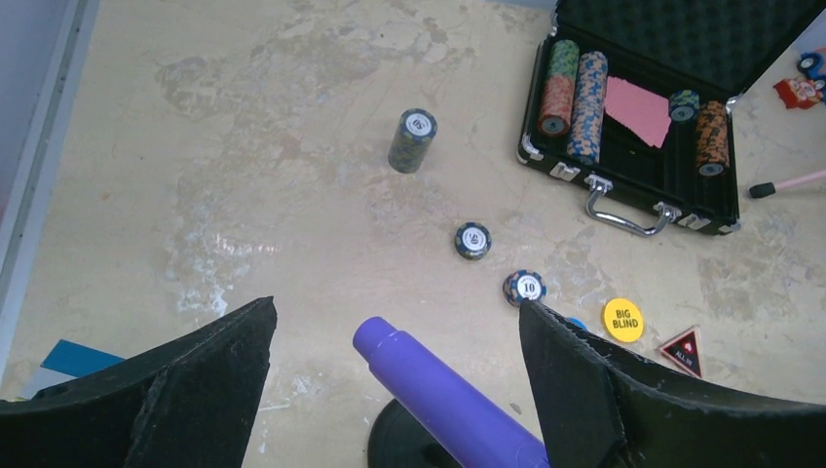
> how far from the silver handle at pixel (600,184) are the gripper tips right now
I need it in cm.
About 42.1 cm
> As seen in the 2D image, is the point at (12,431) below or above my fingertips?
Below
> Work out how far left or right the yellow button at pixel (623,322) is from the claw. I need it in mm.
Right 239 mm
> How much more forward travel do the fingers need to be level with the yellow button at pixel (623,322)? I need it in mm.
About 160 mm
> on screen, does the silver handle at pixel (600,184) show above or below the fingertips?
Above
